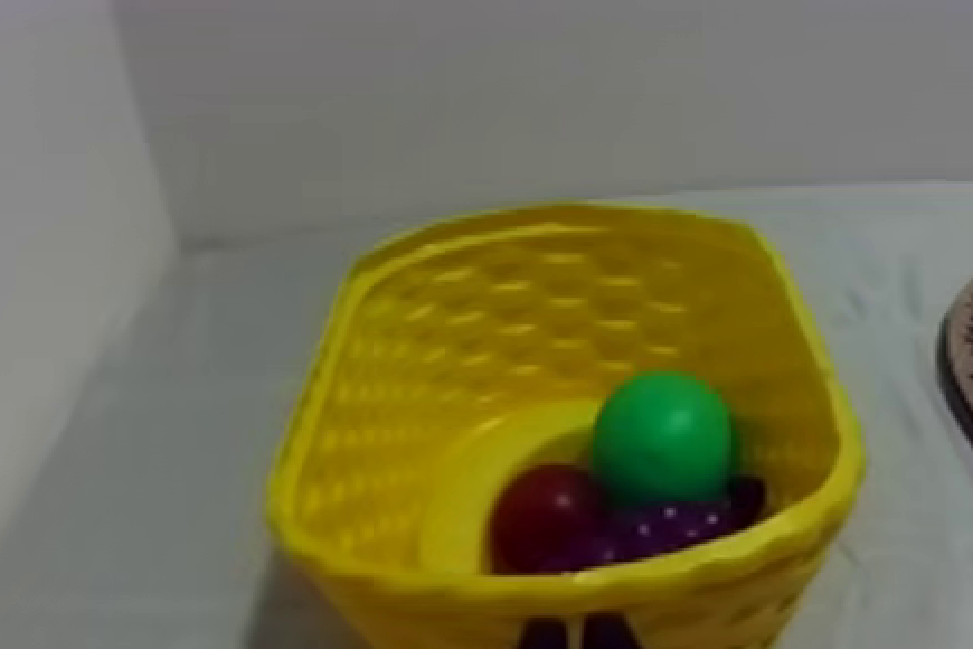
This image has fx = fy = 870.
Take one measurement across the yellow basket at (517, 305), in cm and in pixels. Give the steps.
Physical span ≈ 18.8 cm
Edge pixels: (274, 468), (860, 452)
Span in the image = √((860 - 274)² + (468 - 452)²) = 586 px
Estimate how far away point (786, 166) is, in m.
0.630
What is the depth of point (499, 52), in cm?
58.7
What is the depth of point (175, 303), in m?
0.612
